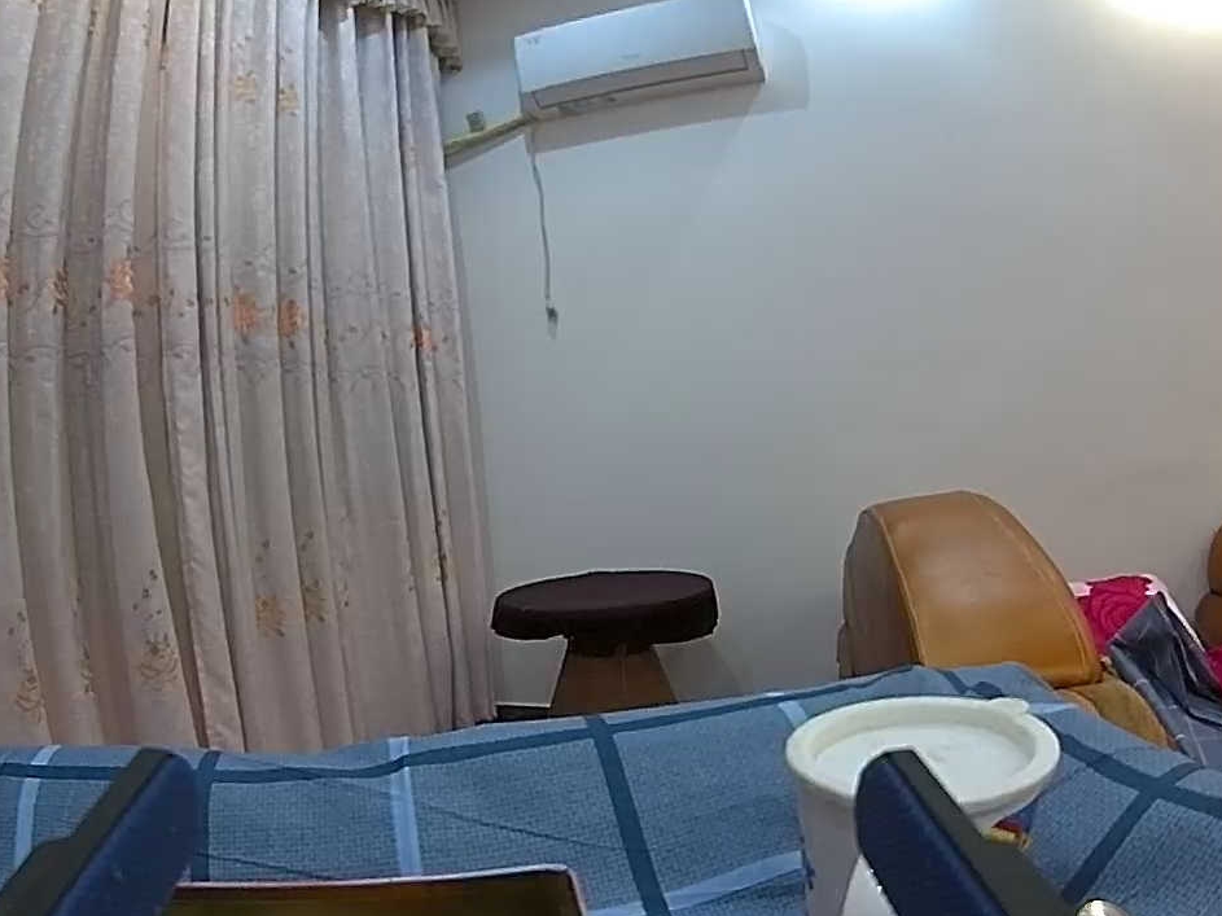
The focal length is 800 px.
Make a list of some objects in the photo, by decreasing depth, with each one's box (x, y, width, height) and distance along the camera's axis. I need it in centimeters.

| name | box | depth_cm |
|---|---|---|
| dark round stool | [491, 570, 227, 146] | 203.4 |
| pink floral pillow | [1070, 574, 123, 83] | 144.9 |

